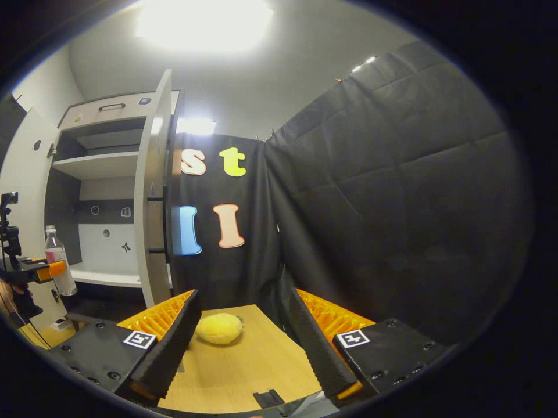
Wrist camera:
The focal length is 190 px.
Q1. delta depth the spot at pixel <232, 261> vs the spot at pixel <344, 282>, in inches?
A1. The spot at pixel <232, 261> is 12.2 in farther back.

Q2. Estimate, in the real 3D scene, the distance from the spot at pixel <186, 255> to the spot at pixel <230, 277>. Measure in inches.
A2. Looks like 12.5 in.

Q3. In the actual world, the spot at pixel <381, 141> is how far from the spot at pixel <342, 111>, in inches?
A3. Around 11.9 in.

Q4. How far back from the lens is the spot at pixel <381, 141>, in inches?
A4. 24.8 in or so.

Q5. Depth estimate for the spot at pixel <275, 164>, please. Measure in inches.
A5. About 51.8 in.

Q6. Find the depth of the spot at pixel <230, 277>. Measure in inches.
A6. It's about 41.2 in away.

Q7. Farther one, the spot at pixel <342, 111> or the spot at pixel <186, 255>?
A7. My answer is the spot at pixel <186, 255>.

